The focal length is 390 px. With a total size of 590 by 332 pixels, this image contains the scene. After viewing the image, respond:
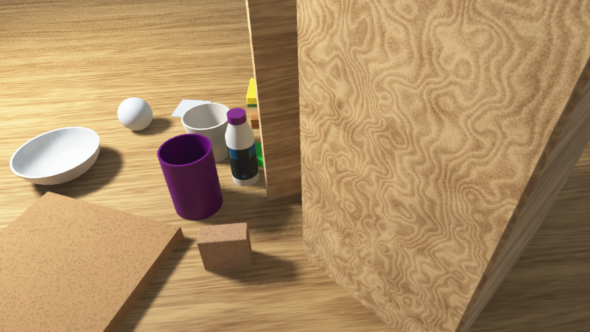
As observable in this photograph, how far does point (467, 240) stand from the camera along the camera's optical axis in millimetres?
314

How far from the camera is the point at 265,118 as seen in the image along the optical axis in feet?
1.76

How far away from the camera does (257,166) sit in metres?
0.66

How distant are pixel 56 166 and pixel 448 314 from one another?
2.289 feet

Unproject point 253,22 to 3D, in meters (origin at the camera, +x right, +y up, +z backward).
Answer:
(-0.048, 0.166, -0.449)

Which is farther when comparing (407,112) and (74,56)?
(74,56)

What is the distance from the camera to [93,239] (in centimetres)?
56.0

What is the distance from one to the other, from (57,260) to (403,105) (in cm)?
50.6

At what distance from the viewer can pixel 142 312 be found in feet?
1.62

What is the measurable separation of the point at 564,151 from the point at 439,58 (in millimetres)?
134

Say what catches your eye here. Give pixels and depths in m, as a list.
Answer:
- mug (191,178): 0.557 m
- bottle (241,148): 0.615 m
- box (224,246): 0.509 m
- bowl (56,155): 0.737 m

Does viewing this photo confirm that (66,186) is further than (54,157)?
No

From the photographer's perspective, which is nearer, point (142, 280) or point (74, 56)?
point (142, 280)

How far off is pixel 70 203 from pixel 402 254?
0.52 meters

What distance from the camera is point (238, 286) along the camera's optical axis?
519 millimetres

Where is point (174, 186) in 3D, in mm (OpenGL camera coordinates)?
(-177, -29, -568)

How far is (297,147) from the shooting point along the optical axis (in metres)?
0.58

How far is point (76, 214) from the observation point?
0.60 m
